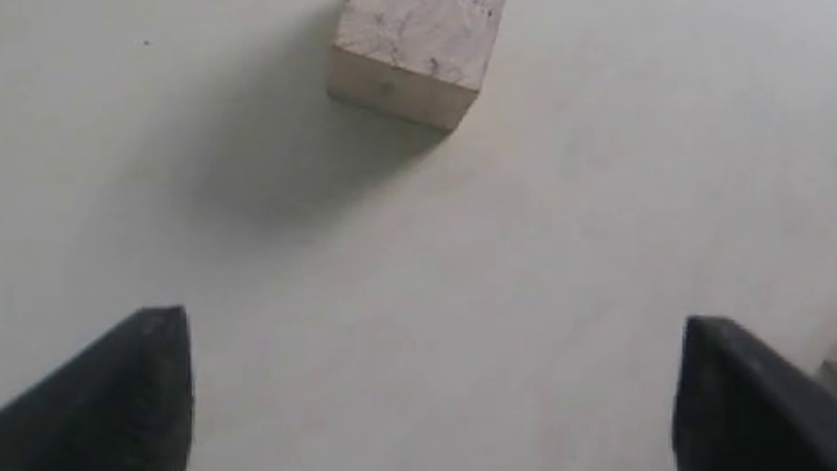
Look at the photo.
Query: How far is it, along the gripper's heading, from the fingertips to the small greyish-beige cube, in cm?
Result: 11.1
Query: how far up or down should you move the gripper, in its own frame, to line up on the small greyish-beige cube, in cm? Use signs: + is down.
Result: -2.4
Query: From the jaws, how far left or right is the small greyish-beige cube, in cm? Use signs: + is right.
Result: -0.6
